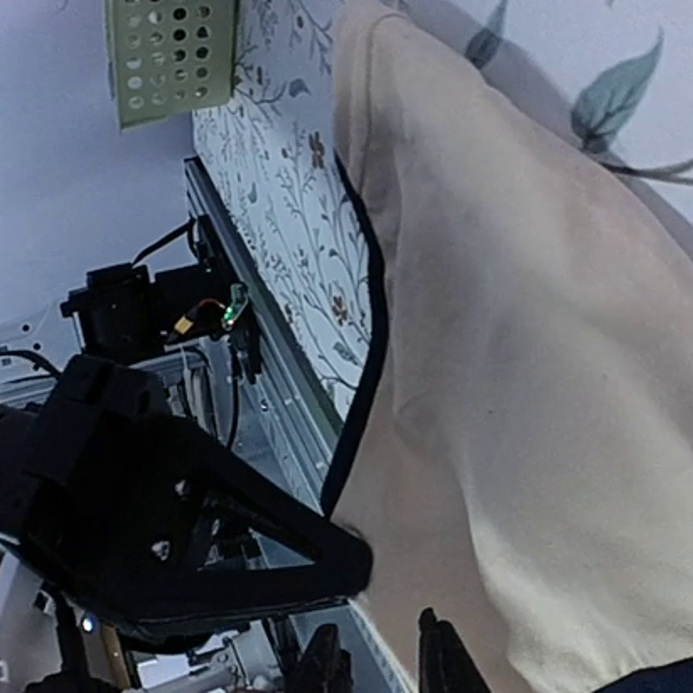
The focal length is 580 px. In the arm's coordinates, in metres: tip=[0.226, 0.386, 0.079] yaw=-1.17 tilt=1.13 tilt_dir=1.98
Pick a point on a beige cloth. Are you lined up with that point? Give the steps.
Beige cloth: pixel (592, 479)
Where the gripper would land if it went straight down: (632, 525)
Error right in the picture ≈ -0.015 m
Error up in the picture ≈ 0.004 m
Picture right, in the arm's axes = (cos(yaw), sin(yaw)) = (cos(-1.17), sin(-1.17)) = (0.390, -0.921)
Picture up, in the arm's axes = (-sin(yaw), cos(yaw)) = (0.921, 0.390)
Move = error right × picture right + error up × picture up = -0.015 × (0.390, -0.921) + 0.004 × (0.921, 0.390) = (-0.002, 0.015) m
Goal = tip + move = (0.226, 0.386) + (-0.002, 0.015) = (0.224, 0.401) m
Distance to move = √((-0.002)² + 0.015²) = 0.015 m
Lined up (within 0.02 m)? 0.015 < 0.02, so yes
